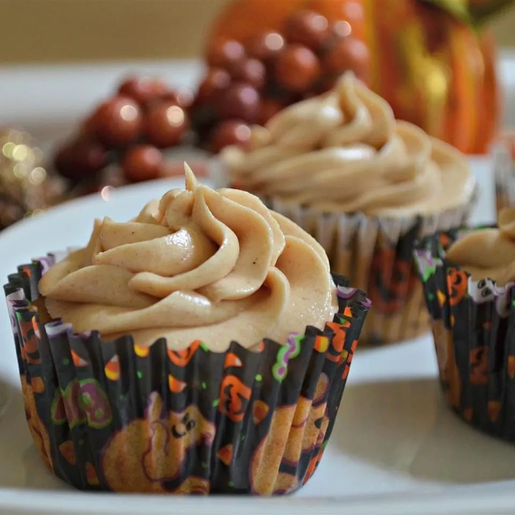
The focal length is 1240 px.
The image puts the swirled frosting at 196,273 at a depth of 24.5 cm.
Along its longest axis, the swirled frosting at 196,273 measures 5.8 cm.
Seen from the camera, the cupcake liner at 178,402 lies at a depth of 23.8 cm.
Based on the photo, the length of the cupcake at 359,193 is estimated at 6.7 cm.
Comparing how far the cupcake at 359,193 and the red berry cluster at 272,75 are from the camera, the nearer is the cupcake.
